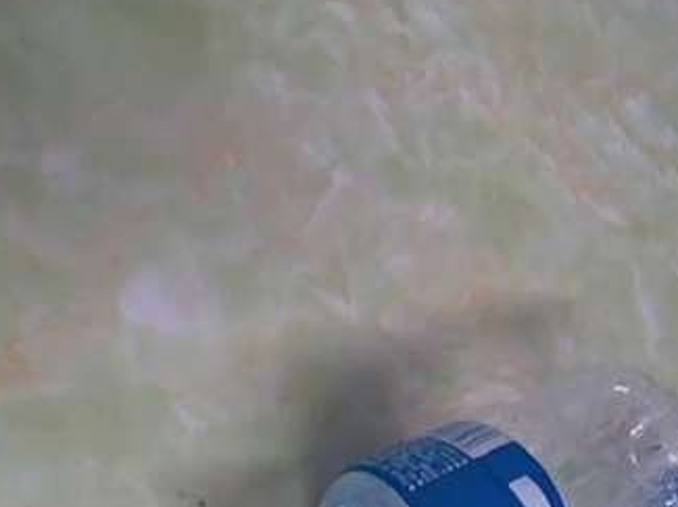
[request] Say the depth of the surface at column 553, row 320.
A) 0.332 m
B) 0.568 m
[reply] A) 0.332 m
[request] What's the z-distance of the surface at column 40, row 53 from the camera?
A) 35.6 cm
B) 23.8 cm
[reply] B) 23.8 cm
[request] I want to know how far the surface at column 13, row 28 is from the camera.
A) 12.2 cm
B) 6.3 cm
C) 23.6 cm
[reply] C) 23.6 cm
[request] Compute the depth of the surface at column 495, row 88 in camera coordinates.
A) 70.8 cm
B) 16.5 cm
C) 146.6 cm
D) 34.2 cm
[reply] D) 34.2 cm
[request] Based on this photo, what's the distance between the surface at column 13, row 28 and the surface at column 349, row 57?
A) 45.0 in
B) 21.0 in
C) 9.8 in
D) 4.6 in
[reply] D) 4.6 in
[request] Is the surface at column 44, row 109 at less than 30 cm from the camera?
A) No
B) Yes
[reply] B) Yes
